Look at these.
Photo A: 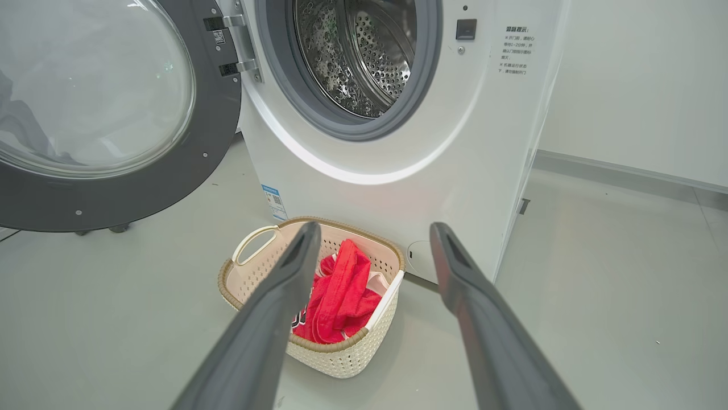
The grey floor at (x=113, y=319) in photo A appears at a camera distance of 22.7 in.
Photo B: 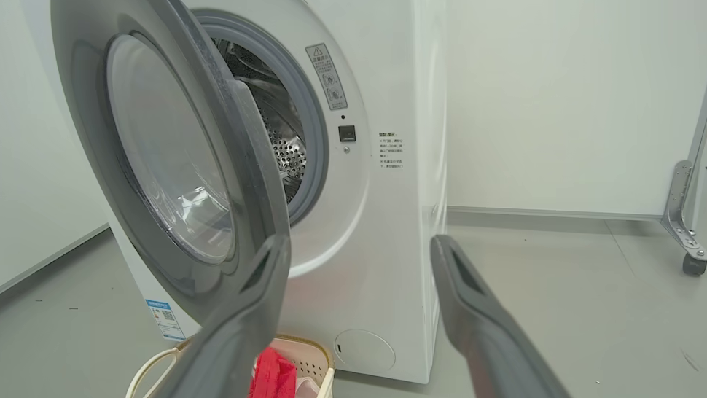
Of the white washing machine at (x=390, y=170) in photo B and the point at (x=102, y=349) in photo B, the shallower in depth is the white washing machine at (x=390, y=170) in photo B.
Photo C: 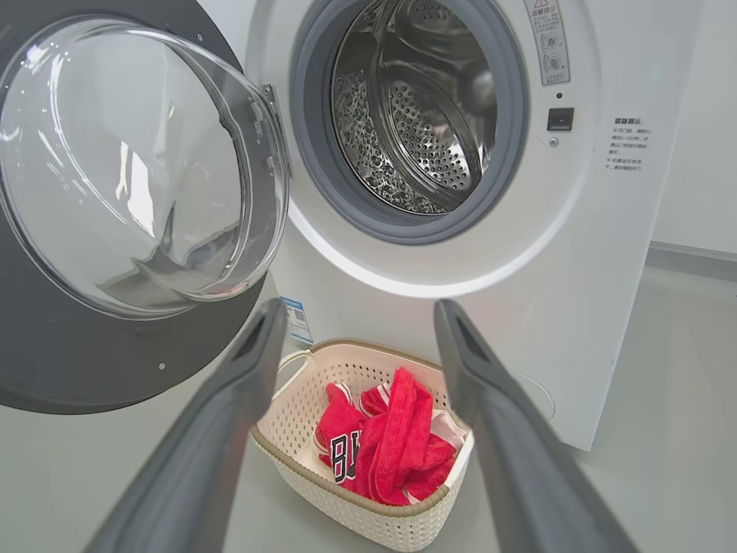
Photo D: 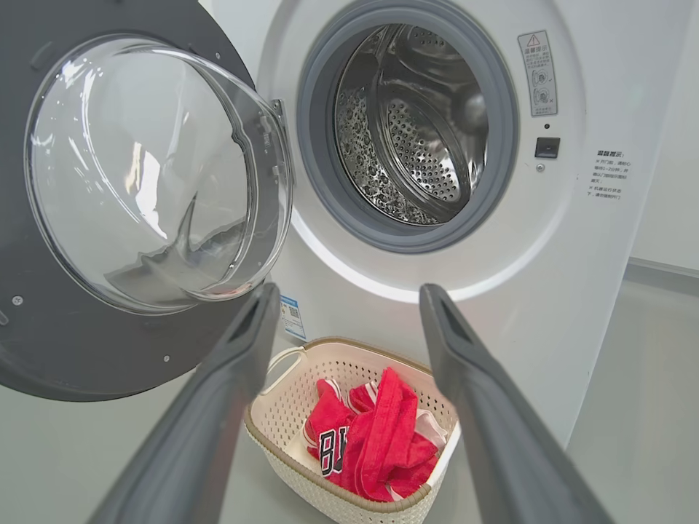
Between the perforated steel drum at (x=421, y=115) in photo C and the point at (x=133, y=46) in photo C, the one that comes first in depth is the point at (x=133, y=46) in photo C.
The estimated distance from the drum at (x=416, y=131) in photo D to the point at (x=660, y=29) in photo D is 23.4 in.
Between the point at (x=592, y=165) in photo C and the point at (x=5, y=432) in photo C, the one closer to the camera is the point at (x=592, y=165) in photo C.
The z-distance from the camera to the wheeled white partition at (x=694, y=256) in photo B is 30.1 in.
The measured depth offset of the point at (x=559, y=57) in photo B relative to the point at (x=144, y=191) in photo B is 12.2 in.
